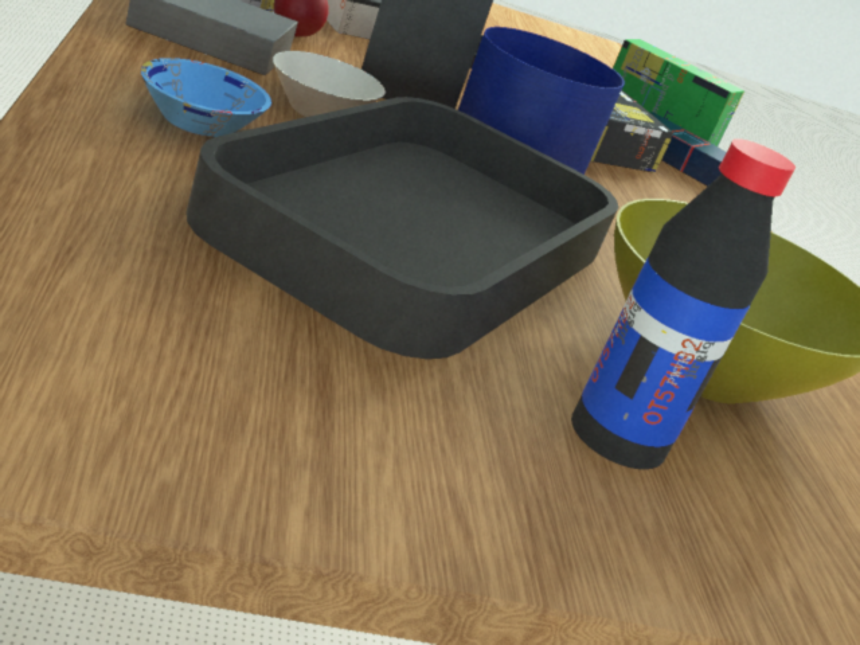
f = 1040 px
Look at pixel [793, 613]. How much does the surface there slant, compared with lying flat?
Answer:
0 degrees
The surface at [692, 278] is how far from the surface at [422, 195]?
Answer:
10.9 in
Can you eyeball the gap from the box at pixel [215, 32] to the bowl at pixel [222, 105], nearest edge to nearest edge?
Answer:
3.6 in
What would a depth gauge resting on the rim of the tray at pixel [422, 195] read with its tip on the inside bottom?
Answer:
1.3 in
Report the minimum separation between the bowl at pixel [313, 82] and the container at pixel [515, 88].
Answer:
2.8 in
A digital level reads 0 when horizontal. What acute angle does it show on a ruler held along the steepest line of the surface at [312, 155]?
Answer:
90 degrees
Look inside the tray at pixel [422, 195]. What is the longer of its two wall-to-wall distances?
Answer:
10.4 in
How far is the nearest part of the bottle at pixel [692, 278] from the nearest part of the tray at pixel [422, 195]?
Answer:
2.6 in
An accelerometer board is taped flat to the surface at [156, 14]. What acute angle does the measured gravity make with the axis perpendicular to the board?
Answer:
90 degrees
